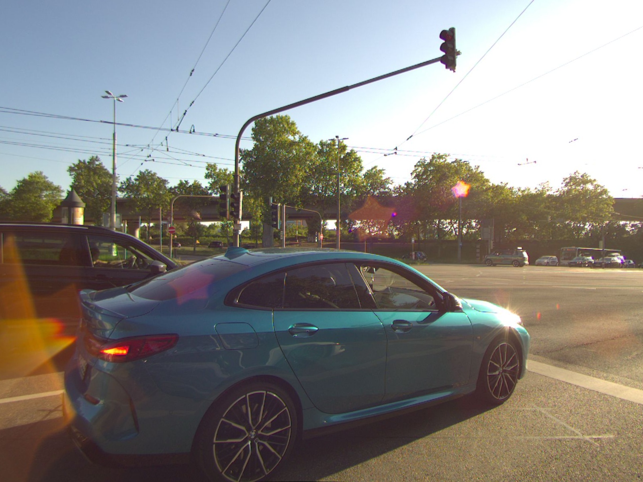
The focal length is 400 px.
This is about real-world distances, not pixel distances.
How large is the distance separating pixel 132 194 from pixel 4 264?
7526 cm

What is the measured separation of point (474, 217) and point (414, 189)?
12.4 m

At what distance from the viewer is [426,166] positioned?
70.9 meters

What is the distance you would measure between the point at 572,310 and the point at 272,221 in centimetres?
1159

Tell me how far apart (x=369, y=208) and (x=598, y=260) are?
3807 centimetres

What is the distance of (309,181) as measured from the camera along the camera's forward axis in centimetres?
6049

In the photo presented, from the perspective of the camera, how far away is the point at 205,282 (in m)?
2.49

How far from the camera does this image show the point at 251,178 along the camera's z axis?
4809 cm

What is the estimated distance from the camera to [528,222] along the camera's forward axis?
72.0 metres

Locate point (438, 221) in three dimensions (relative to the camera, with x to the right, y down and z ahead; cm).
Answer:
(2000, -322, 6915)

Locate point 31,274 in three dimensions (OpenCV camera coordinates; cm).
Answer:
(-326, 36, 430)

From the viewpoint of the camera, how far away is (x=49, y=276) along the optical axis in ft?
14.8

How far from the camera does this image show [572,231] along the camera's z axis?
259ft

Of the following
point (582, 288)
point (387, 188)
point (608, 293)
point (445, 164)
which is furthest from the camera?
point (387, 188)

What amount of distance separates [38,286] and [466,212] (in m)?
68.0

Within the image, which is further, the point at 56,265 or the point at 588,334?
the point at 588,334

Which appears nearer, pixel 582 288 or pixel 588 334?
pixel 588 334

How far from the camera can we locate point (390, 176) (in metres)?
78.2

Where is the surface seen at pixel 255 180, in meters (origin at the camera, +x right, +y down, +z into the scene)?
(-8.11, -7.18, 48.25)

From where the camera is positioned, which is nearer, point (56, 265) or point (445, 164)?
point (56, 265)

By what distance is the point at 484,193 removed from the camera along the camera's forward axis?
66.6 meters

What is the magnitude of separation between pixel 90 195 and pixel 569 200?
91.2m

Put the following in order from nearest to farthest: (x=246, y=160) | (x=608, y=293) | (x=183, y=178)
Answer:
1. (x=608, y=293)
2. (x=246, y=160)
3. (x=183, y=178)
